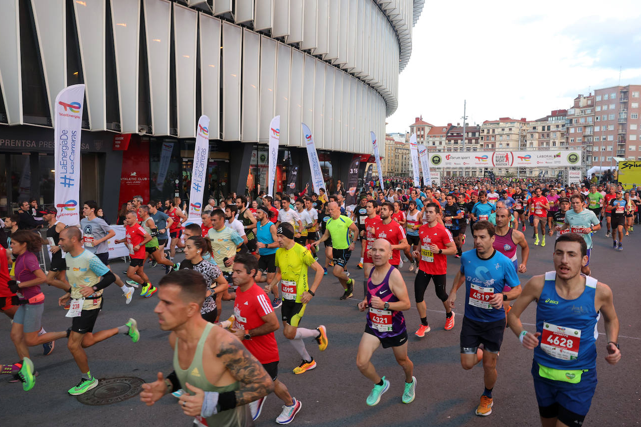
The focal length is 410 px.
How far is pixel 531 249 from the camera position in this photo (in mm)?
14442

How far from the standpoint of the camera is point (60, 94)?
28.6ft

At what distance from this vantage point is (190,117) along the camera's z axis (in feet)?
69.3

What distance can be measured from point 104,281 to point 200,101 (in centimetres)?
1851

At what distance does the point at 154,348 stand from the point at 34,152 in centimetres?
1508

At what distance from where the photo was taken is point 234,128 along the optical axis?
23.4 m

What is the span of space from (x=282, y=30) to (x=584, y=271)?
2205 cm

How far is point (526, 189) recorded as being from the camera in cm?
2634

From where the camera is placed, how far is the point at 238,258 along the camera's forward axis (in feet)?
13.1

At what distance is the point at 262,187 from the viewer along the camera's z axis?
3004 cm

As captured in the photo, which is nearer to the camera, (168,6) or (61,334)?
(61,334)

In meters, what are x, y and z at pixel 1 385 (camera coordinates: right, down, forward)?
(-3.90, 2.10, 5.05)

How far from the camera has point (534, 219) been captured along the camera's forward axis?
15208 millimetres

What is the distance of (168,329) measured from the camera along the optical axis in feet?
7.66

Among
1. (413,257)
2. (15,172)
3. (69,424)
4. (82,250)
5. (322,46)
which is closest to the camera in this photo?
(69,424)

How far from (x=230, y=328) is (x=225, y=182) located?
23.1 metres

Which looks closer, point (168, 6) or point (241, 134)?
point (168, 6)

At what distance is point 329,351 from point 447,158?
4177cm

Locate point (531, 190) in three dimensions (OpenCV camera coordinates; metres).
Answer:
(13.71, -1.49, 26.66)

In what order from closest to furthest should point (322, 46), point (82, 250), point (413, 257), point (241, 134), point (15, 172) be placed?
1. point (82, 250)
2. point (413, 257)
3. point (15, 172)
4. point (241, 134)
5. point (322, 46)

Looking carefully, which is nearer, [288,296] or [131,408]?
[131,408]

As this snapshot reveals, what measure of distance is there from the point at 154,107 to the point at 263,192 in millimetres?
9647

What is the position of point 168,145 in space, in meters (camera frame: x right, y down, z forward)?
(-8.37, -3.77, 22.74)
